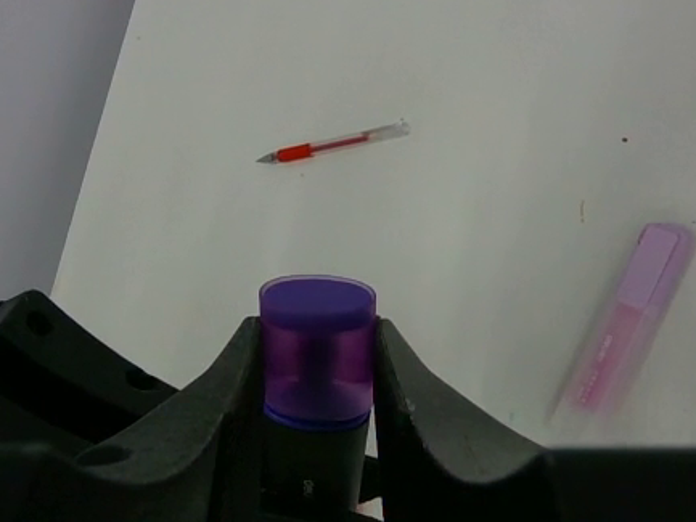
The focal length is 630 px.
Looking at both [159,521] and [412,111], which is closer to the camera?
[159,521]

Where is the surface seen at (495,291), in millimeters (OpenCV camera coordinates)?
(85, 18, 367)

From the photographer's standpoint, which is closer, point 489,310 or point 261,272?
point 489,310

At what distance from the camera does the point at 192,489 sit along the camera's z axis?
6.1cm

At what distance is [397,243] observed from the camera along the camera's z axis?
0.414 m

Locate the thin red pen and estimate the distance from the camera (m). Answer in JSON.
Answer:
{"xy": [339, 145], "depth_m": 0.464}

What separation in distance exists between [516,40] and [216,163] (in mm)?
268

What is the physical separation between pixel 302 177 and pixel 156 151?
0.195 m

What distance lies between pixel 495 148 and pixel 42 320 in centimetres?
29.4

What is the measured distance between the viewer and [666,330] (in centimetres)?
31.3

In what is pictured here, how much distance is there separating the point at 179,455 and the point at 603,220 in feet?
1.032

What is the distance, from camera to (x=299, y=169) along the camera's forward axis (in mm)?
482

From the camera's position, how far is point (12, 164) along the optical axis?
0.654 m

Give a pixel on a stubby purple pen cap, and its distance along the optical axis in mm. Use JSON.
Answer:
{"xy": [317, 330], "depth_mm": 134}

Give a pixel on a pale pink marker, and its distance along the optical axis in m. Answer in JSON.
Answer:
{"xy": [626, 322], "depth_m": 0.311}

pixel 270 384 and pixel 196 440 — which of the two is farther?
pixel 270 384

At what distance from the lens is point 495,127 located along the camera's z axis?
0.396 m

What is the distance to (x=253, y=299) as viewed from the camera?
474 millimetres

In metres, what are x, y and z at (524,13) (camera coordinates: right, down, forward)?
(0.114, -0.160, 0.405)

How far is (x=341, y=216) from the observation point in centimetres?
44.7
